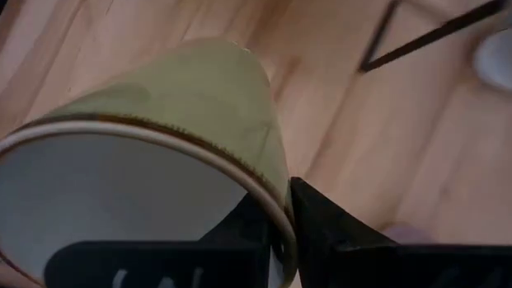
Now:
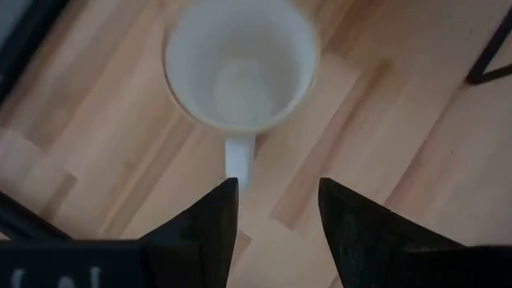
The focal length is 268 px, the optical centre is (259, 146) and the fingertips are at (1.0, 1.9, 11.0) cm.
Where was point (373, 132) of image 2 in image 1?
[291, 117]
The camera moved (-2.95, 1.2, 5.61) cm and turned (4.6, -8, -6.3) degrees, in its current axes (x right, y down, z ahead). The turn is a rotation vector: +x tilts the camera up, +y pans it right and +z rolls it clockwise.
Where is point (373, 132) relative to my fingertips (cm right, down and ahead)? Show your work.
Same point in image 1: (291, 117)
Lens distortion: small
With the camera's turn undone = (291, 117) rotated by (-4.6, 8, 6.3) degrees = (331, 144)
Disparity in x = 331 − 373 = -42 px
Pixels from centre = 331 − 259 = 72 px
Depth = (focal length × move right − pixels from centre × move ahead) / disparity = (268 × (-2.95) − 72 × 5.61) / (-42) = (-790.6 − 403.92) / (-42) = -1194.52 / (-42) = 28.4 cm
Right of the camera = (x − centre x) × depth / focal length = (373 − 259) × 28.4 / 268 = 12.1 cm
Down from the camera = (y − centre y) × depth / focal length = (132 − 146) × 28.4 / 268 = -1.5 cm
From the fingertips = (right, down, depth) − fingertips = (12.1, -1.5, 28.4) − (1.0, 1.9, 11.0) = (11.1, -3.4, 17.4) cm
Would the fingertips close on that exact spot? no
